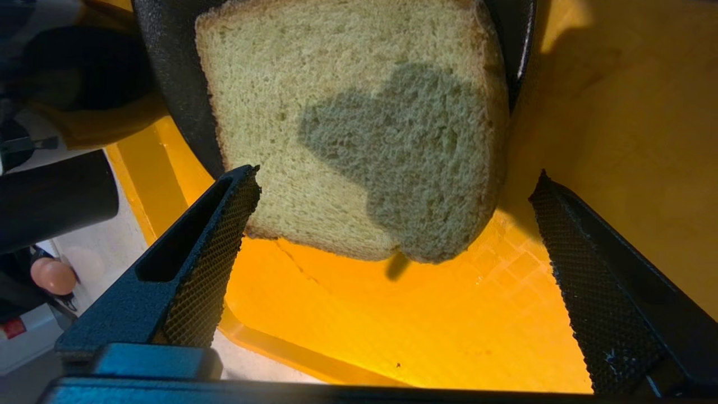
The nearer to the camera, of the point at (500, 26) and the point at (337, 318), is the point at (500, 26).
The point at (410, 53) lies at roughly 4.2 in from the camera.
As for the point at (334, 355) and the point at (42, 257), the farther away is the point at (42, 257).
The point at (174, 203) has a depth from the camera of 11.1 in.
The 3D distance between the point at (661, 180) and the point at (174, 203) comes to 11.5 in.
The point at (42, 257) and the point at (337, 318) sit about 25.8 in from each other.
